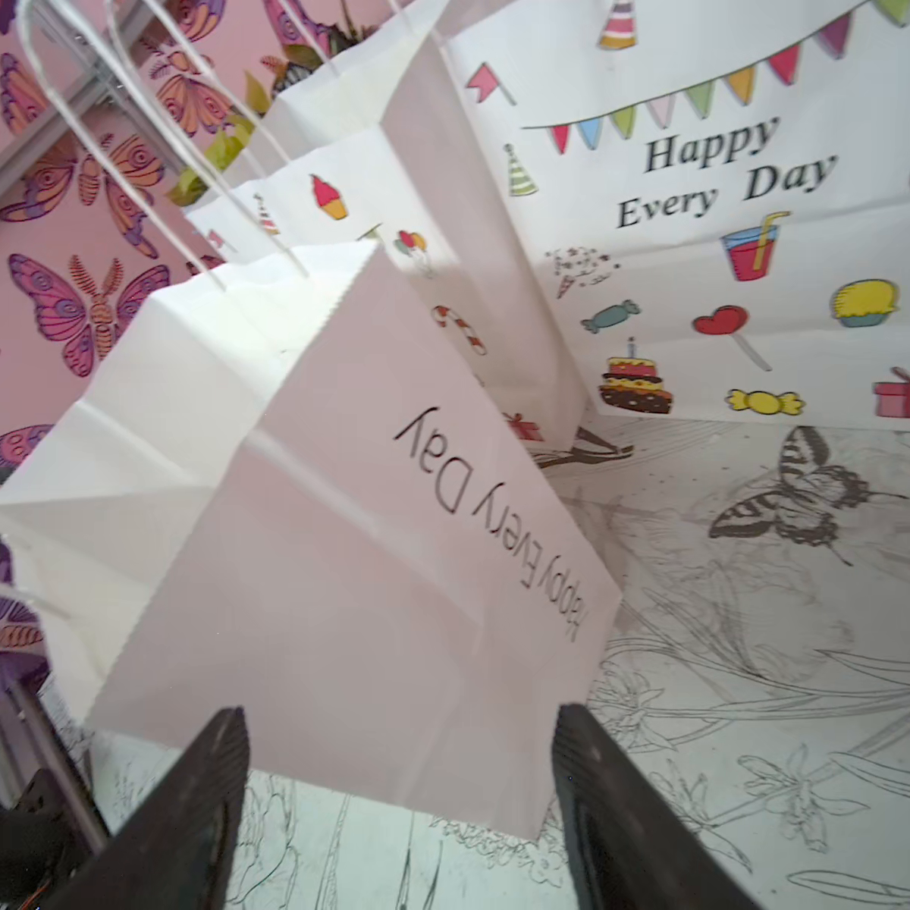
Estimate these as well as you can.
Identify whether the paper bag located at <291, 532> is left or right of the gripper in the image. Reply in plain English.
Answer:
Aligning the TCP with the paper bag located at <291, 532> requires a shift to the left.
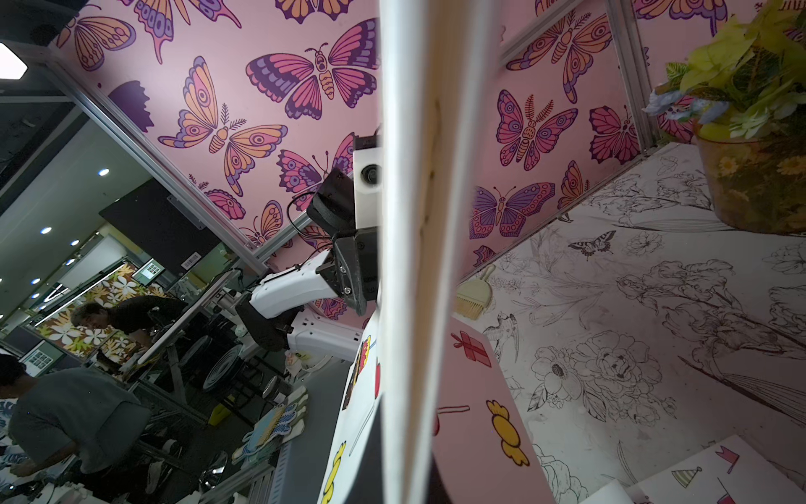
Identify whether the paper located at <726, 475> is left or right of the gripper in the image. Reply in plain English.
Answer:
Aligning the TCP with the paper located at <726, 475> requires a shift to the right.
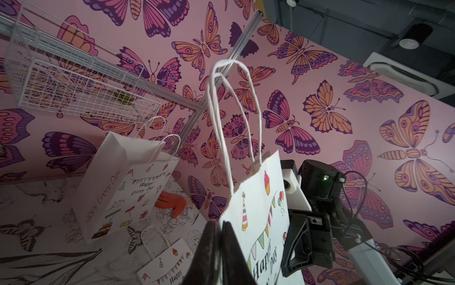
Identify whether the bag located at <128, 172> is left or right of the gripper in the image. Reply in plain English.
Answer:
Aligning the TCP with the bag located at <128, 172> requires a shift to the left.
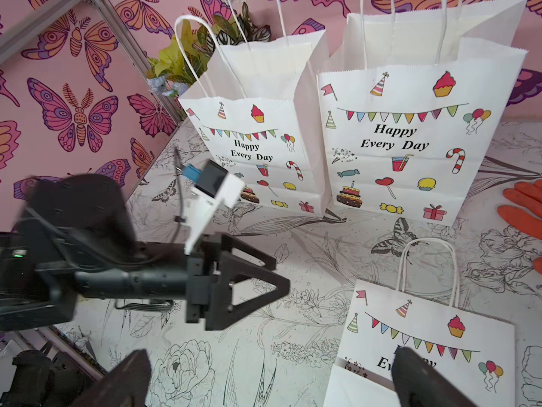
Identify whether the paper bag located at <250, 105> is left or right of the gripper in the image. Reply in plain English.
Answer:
Aligning the TCP with the paper bag located at <250, 105> requires a shift to the left.
